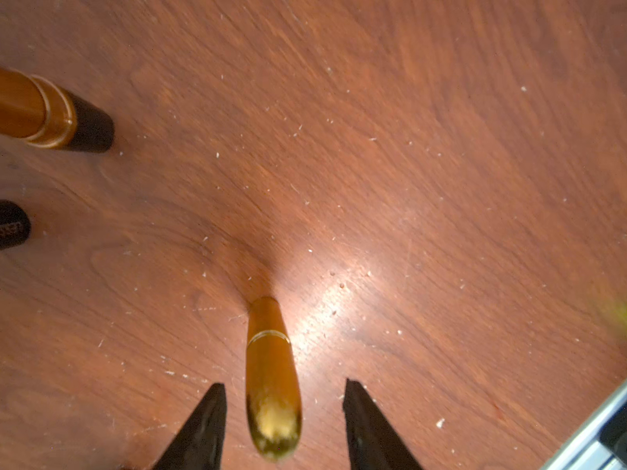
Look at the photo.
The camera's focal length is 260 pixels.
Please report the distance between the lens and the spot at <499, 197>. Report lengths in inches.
Looks like 6.5 inches.
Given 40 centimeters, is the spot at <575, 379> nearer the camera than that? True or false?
true
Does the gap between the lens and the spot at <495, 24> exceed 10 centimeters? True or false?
true
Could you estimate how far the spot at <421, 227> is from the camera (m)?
About 0.158 meters.
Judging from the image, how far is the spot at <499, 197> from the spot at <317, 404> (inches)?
Straight line: 6.3 inches.
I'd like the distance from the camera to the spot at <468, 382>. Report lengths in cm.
Around 18.9 centimeters.
